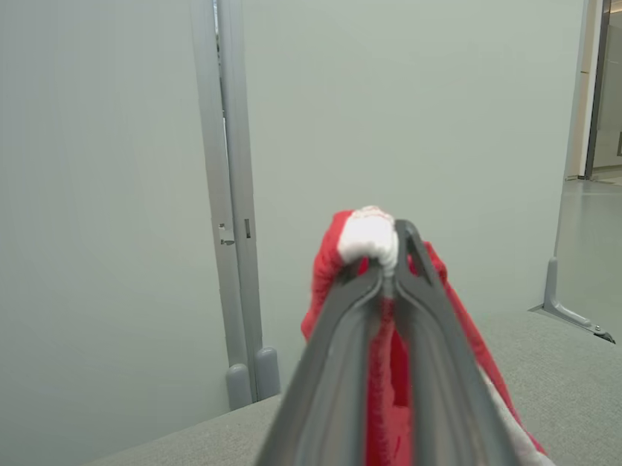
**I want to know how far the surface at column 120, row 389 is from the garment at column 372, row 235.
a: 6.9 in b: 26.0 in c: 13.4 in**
b

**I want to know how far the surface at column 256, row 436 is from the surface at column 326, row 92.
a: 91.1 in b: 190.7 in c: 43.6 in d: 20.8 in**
d

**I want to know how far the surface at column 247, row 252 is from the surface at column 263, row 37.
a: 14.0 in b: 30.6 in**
a

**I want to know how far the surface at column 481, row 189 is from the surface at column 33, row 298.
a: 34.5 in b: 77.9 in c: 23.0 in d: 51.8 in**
a

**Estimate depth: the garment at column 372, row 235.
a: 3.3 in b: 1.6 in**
a

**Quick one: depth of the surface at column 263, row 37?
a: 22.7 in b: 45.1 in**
a

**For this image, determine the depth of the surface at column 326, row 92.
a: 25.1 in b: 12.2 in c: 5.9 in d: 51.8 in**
a

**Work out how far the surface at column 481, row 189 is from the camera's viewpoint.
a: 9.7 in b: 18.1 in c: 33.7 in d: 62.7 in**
c

